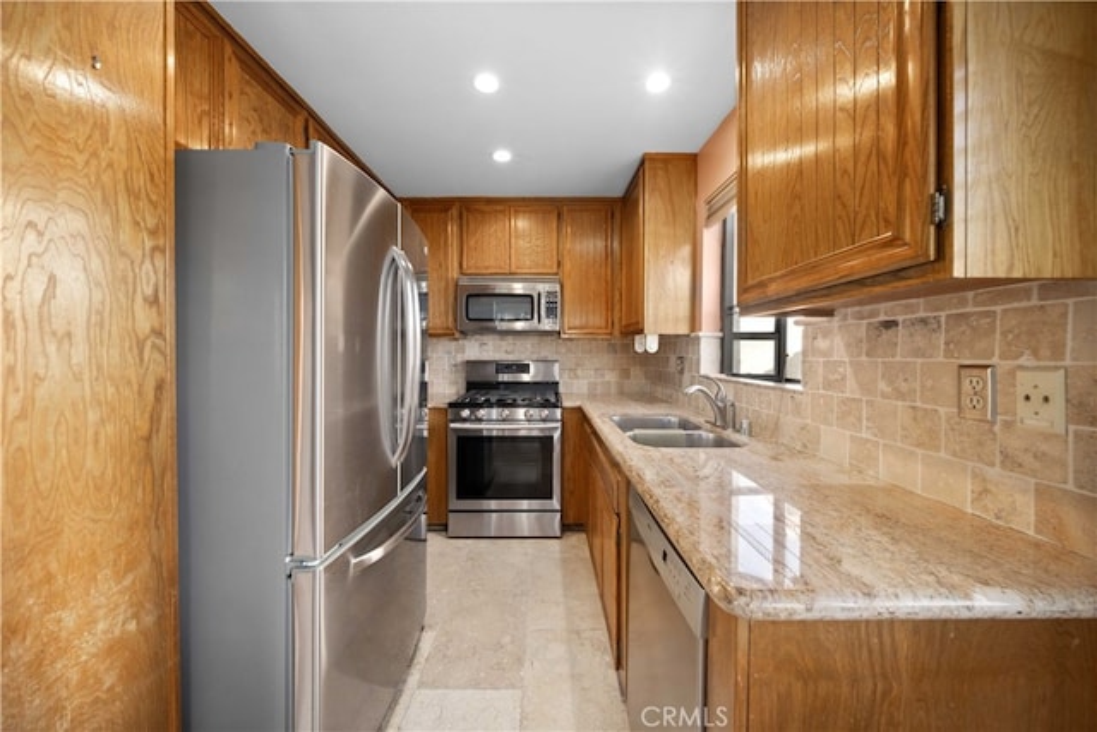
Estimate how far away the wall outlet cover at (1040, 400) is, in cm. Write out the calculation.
Endpoints: (1041, 367), (1041, 430)
True size: about 10.9 cm
Size in pixels = 430 - 367 = 63 px
Focal length: about 440 px
Depth = focal length * true size / size in pixels = 440 * 10.9 / 63 = 76.1 cm
